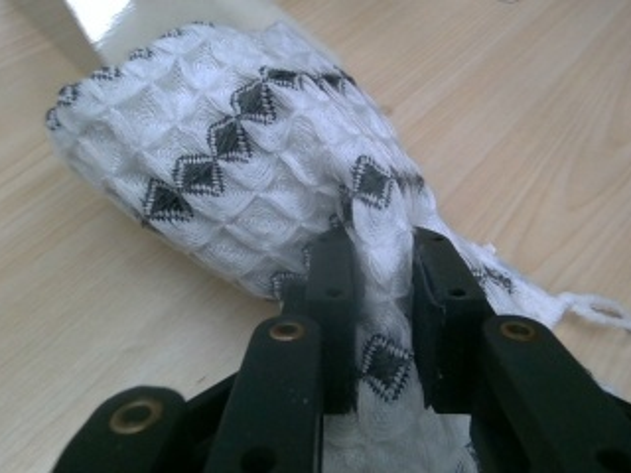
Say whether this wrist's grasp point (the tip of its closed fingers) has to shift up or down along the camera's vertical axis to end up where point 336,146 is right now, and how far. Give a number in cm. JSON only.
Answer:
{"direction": "up", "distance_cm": 2.7}

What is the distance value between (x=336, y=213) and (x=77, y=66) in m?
0.14

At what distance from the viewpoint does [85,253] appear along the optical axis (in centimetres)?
14.1

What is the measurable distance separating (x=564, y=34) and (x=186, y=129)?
0.20 metres

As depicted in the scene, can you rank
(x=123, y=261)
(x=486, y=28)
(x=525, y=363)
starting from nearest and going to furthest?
(x=525, y=363) → (x=123, y=261) → (x=486, y=28)

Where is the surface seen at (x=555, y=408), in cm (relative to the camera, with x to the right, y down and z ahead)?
(3.0, 2.2, 5.3)

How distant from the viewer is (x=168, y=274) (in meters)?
0.14

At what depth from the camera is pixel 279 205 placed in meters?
0.10

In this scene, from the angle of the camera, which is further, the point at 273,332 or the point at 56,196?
the point at 56,196

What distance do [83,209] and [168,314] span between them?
48mm

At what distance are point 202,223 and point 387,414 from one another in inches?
2.39

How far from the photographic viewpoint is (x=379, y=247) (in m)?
0.09

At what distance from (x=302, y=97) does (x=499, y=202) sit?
9.9 centimetres

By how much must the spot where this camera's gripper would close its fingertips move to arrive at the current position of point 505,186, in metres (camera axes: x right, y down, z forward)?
(0.060, -0.027, 0.052)

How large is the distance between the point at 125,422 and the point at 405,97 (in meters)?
0.16

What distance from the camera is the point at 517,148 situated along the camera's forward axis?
6.81 inches

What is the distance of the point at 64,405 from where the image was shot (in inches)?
4.83

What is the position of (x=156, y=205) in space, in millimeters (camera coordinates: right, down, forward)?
(-39, -7, 107)

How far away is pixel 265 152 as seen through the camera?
0.331 ft

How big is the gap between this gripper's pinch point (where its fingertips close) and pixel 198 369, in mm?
62

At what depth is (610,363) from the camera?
0.14 meters

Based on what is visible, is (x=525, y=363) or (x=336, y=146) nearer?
(x=525, y=363)

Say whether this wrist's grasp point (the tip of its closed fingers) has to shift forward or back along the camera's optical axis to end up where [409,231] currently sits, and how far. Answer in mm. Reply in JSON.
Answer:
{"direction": "back", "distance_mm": 19}

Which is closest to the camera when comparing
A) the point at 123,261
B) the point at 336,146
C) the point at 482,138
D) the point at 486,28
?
the point at 336,146

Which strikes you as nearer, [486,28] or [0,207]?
[0,207]

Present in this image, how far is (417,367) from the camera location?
0.287 feet

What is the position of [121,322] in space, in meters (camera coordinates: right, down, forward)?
(-0.059, 0.026, 0.133)
